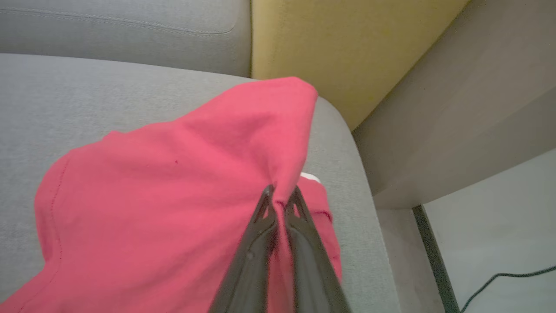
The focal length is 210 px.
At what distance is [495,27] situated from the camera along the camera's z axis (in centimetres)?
27.6

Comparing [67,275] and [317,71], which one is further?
[317,71]

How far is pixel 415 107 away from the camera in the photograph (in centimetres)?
42.7

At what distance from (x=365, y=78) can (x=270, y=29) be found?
196mm

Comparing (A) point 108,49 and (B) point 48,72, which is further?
(A) point 108,49

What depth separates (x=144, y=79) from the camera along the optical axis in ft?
0.912

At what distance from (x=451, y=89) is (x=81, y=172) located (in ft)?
1.665

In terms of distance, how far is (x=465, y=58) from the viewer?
32.1 cm

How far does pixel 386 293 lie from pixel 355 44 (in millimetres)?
353

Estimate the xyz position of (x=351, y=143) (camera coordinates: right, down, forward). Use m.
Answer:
(0.112, -0.047, 0.330)

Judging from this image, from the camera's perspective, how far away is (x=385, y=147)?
1.695 ft

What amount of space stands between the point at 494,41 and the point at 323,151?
28.5 centimetres

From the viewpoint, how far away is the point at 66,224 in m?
0.159

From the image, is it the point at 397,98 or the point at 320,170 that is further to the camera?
the point at 397,98

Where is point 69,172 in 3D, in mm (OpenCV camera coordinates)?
(-171, -1, 169)

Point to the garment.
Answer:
(173, 182)

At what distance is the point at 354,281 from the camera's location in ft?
0.696

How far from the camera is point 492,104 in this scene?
0.293 m
